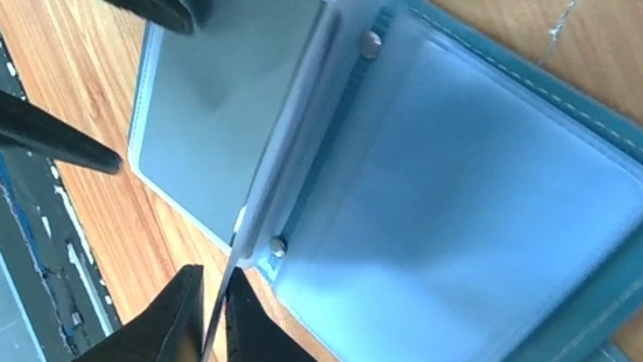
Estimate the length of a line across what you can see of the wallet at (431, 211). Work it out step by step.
True size ≈ 14.3 cm
Endpoints: (144, 39), (621, 324)
Apparent size = √((621 - 144)² + (324 - 39)²) = 556 px
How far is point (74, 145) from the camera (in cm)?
14.5
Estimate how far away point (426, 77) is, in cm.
13.2
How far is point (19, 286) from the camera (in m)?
0.382
